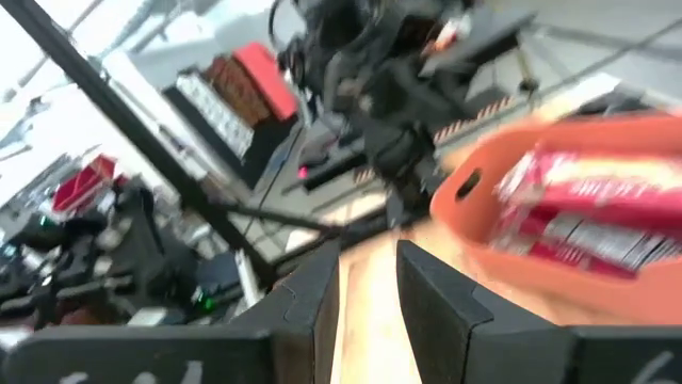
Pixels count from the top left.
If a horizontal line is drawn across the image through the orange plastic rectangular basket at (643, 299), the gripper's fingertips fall above it.
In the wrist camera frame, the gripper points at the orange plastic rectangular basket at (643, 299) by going down.
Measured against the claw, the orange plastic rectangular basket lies right.
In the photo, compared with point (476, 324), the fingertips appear higher.
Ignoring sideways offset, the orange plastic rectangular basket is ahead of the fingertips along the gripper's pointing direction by 13.0 centimeters.
